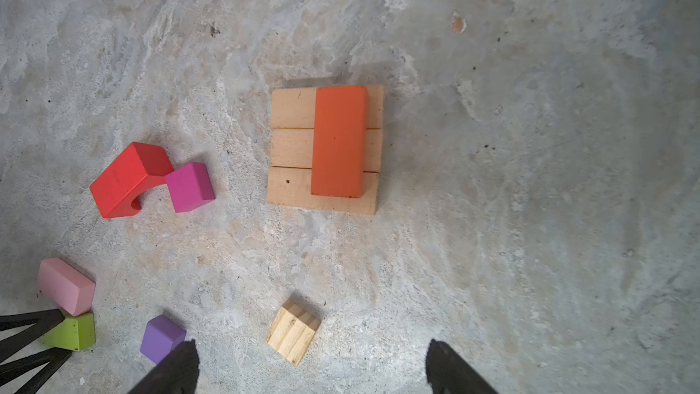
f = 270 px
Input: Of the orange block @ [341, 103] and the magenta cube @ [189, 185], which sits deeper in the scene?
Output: The magenta cube, I'd say.
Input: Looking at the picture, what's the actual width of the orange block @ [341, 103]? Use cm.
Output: Around 3.1 centimetres across.
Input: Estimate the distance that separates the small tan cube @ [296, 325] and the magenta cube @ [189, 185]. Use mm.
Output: Straight line: 127 millimetres.
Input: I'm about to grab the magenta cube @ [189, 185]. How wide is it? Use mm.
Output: That'd be about 33 millimetres.
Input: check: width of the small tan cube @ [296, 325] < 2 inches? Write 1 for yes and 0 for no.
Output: 1
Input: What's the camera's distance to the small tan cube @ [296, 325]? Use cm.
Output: I'd estimate 18.8 centimetres.
